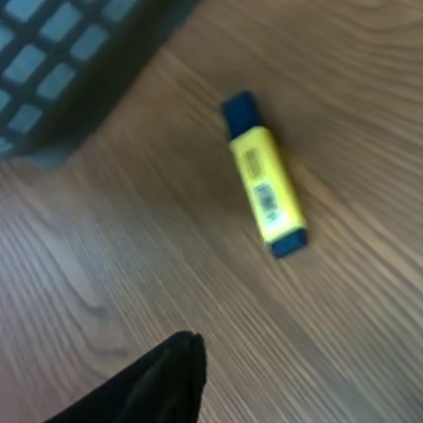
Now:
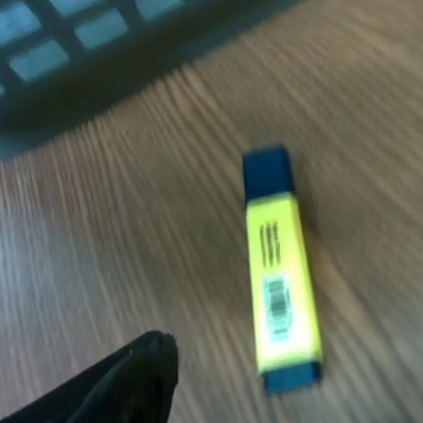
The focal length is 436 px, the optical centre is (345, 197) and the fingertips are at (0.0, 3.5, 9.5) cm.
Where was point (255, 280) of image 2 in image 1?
[248, 189]
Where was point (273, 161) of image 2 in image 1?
[243, 105]
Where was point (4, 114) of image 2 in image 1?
[49, 129]
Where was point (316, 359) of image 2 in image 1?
[301, 227]
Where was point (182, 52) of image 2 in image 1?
[155, 38]
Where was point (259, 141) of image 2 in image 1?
[230, 90]
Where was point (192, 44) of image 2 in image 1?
[160, 29]
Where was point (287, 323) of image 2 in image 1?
[275, 209]
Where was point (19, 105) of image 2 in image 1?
[56, 119]
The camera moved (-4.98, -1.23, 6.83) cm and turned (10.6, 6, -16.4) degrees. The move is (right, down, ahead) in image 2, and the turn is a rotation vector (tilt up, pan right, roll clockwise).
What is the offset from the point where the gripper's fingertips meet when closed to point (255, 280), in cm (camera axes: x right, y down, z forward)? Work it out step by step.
In image 1: (248, 189)
Lens distortion: small
With the camera's turn undone = (248, 189) rotated by (-10.6, -6, 16.4) degrees = (193, 235)
Shift in x = 193 - 255 = -62 px
Pixels from centre = 193 - 345 = -152 px
Depth = (focal length * move right - pixels from centre * move ahead) / shift = (436 * (-4.98) - (-152) * 6.83) / (-62) = (-2171.28 - (-1038.16)) / (-62) = -1133.12 / (-62) = 18.3 cm
Right of the camera = (x - centre x) * depth / focal length = (255 - 345) * 18.3 / 436 = -3.8 cm
Down from the camera = (y - centre y) * depth / focal length = (280 - 197) * 18.3 / 436 = 3.5 cm
Offset = (right, down, depth) - fingertips = (-3.8, 3.5, 18.3) - (0.0, 3.5, 9.5) = (-3.8, 0.0, 8.8) cm
Between the fingers? no
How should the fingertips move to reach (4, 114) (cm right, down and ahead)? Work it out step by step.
In image 1: (49, 129)
Lens distortion: small
With the camera's turn undone = (49, 129) rotated by (-10.6, -6, 16.4) degrees = (10, 116)
Shift in x = 10 - 4 = 6 px, too small to triangulate
Depth by eye ~ 24.0 cm
Right of the camera ~ -19.0 cm
Down from the camera ~ -4.6 cm
Offset = (right, down, depth) - fingertips = (-19.0, -4.6, 24.0) - (0.0, 3.5, 9.5) = (-19.0, -8.1, 14.5) cm
Between the fingers? no
